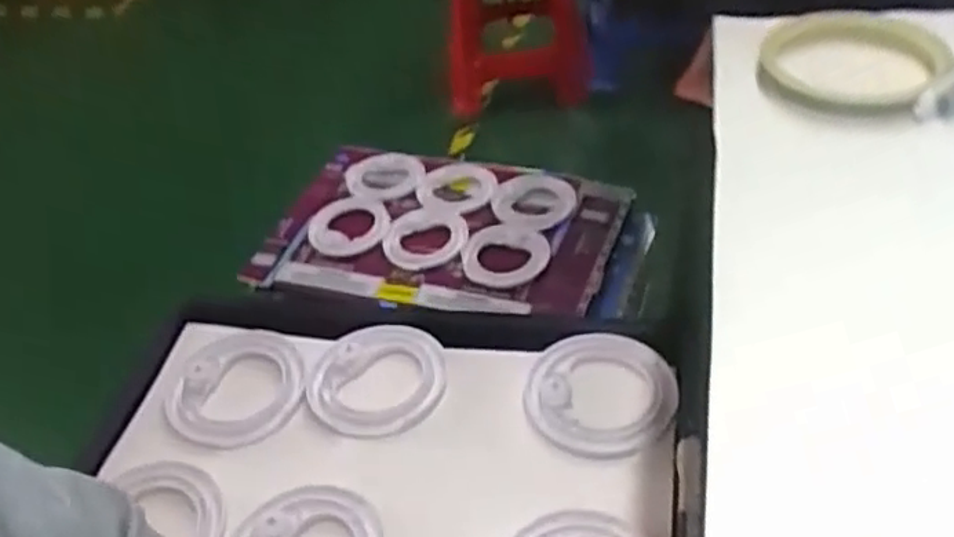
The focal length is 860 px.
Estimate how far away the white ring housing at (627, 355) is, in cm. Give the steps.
Opposite edges: (522, 397), (678, 397)
True size ≈ 14.2 cm
Apparent size = 678 − 522 = 156 px
Depth = focal length × true size ÷ apparent size = 860 × 14.2 ÷ 156 = 78.3 cm
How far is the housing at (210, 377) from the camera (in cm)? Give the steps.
Opposite edges: (165, 402), (299, 402)
True size ≈ 13.0 cm
Apparent size = 299 − 165 = 134 px
Depth = focal length × true size ÷ apparent size = 860 × 13.0 ÷ 134 = 83.4 cm
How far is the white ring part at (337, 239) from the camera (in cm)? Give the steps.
Opposite edges: (307, 227), (389, 227)
True size ≈ 13.5 cm
Apparent size = 389 − 307 = 82 px
Depth = focal length × true size ÷ apparent size = 860 × 13.5 ÷ 82 = 141.6 cm
